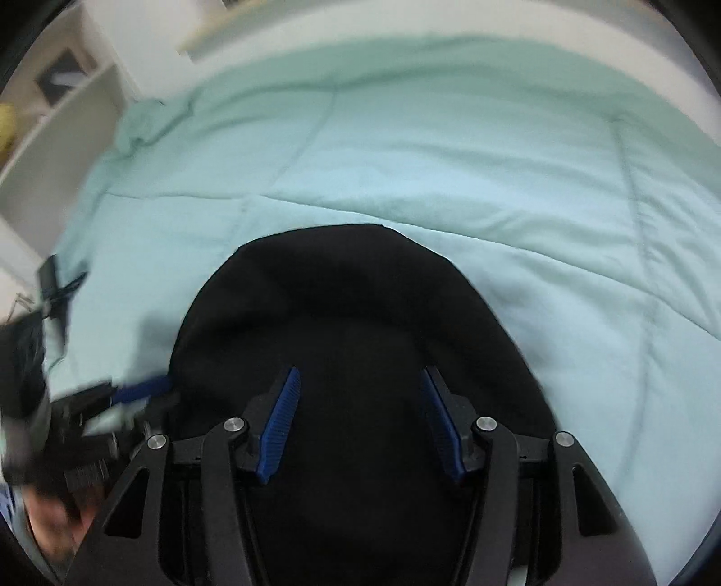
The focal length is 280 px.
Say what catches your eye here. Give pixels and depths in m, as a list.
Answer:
- mint quilt [495,171]: 0.220 m

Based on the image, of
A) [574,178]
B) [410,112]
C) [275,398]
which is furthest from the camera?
[410,112]

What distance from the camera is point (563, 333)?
0.517 ft

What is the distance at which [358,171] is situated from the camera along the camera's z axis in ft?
0.84

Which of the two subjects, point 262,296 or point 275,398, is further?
point 262,296

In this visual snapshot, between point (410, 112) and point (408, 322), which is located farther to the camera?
point (410, 112)

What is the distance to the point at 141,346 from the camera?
236 millimetres

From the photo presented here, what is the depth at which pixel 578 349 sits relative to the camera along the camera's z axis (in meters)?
0.15

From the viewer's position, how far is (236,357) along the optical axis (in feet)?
0.59

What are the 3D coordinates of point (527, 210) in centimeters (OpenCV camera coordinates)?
(14.5, -7.7, 19.9)

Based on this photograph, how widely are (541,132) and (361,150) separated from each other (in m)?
0.21

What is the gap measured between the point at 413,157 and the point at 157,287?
1.049ft

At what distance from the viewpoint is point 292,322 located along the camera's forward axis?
0.621 feet

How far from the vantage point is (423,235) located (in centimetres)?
21.2

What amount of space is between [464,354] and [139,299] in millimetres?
357

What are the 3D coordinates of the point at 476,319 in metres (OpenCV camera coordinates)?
(0.074, 0.013, 0.166)

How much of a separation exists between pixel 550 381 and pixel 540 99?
1.074 feet

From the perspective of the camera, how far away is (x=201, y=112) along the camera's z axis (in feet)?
1.32
